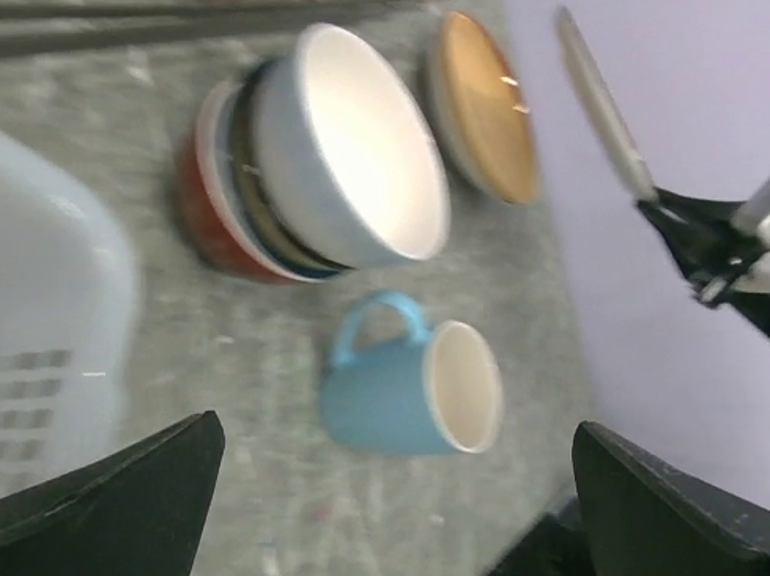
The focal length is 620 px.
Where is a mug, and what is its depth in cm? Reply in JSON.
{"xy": [413, 389], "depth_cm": 35.9}
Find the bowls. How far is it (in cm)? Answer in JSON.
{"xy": [344, 151], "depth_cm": 32.8}
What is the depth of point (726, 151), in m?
0.761
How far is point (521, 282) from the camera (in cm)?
72.9
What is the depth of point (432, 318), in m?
0.557
